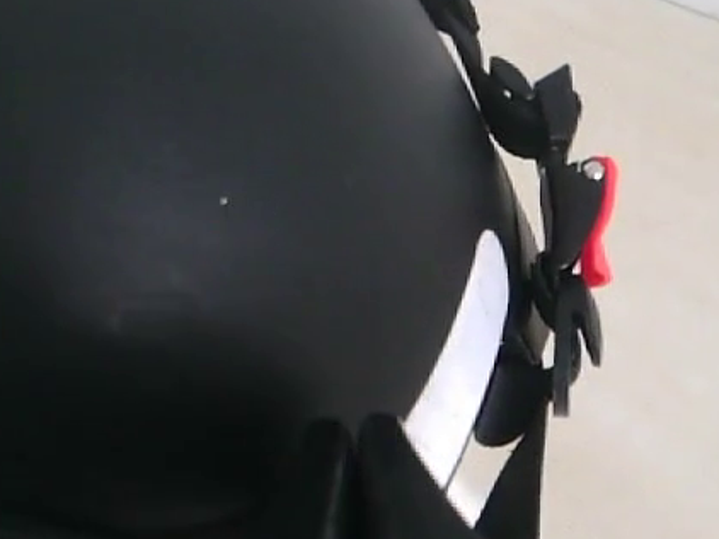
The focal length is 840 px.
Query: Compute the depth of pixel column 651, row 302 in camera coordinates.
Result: 485 millimeters.
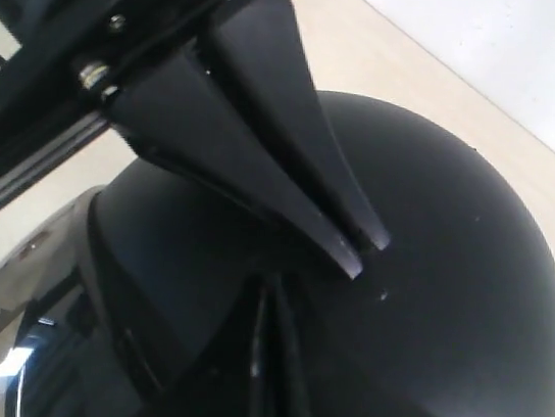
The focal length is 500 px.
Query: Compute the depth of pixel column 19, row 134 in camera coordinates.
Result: 122 millimeters.
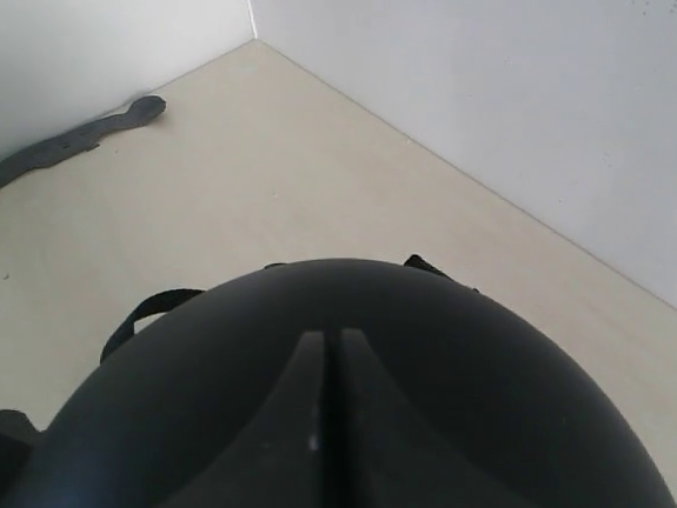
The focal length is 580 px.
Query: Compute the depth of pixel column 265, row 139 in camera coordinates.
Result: 841 millimeters.
